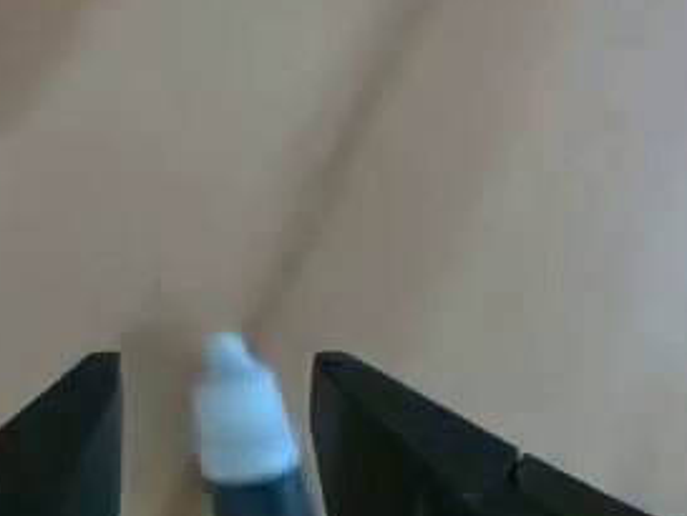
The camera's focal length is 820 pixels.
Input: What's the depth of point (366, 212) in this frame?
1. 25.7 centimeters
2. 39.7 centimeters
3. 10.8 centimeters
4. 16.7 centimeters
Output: 4
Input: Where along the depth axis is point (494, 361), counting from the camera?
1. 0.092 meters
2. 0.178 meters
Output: 2
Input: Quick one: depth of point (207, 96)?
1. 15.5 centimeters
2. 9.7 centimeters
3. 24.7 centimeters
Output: 1
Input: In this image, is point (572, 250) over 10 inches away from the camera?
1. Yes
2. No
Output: 2
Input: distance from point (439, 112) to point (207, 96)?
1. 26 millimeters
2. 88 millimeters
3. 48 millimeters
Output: 3
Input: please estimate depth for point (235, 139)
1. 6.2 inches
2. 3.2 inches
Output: 1
